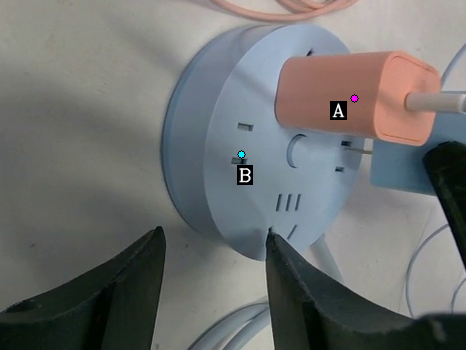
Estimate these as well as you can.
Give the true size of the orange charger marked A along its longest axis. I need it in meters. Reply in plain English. It comes to about 0.046 meters.
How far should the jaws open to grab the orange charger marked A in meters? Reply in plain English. Just about 0.026 meters.
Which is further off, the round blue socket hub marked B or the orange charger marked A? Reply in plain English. The round blue socket hub lies farther out.
